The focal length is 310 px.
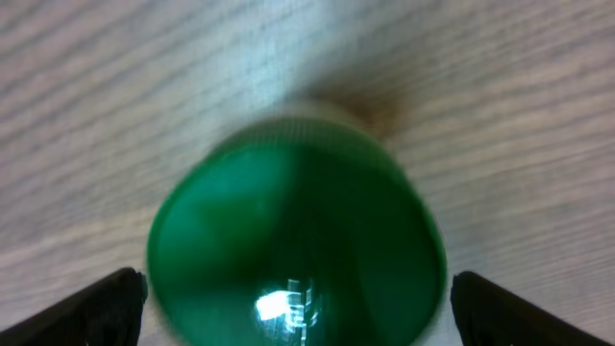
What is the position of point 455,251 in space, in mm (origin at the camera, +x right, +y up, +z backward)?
(76, -41, -158)

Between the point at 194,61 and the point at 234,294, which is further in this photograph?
the point at 194,61

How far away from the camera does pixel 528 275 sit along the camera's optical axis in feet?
0.526

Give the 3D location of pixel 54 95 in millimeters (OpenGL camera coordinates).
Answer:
(-115, 35, -142)

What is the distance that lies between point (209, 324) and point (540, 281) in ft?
0.562

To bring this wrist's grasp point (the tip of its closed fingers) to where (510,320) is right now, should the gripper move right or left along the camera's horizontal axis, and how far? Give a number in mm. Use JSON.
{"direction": "right", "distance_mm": 47}

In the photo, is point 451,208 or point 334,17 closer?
point 334,17

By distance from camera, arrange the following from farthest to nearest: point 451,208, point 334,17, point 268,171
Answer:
point 451,208 > point 334,17 > point 268,171

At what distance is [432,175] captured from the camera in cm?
14.6

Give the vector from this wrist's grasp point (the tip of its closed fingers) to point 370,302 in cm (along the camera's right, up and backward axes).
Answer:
(1.5, 0.6, 2.6)

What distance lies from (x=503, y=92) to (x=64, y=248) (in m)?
0.231

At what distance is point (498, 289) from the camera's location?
0.078 meters

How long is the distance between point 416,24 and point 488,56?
3.4 centimetres

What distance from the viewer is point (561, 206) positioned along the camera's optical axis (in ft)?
0.487

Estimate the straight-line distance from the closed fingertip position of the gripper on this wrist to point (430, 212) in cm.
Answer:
8.4

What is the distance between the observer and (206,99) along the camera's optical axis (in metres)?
0.140

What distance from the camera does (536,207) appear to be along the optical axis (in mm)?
149

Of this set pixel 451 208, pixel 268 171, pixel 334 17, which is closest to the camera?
pixel 268 171

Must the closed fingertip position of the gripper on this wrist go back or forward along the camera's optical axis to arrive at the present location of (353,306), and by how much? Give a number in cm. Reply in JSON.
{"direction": "back", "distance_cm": 2.6}

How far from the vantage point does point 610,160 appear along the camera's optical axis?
14.1 centimetres

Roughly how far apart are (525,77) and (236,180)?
0.134 metres

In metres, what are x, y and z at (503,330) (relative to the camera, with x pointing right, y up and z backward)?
(0.047, -0.038, -0.073)

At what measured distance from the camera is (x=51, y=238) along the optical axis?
6.52 inches

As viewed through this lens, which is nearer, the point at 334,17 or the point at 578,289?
the point at 334,17

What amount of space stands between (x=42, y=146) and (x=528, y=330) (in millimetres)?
199

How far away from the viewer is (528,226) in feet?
0.499

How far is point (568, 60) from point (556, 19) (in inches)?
0.69
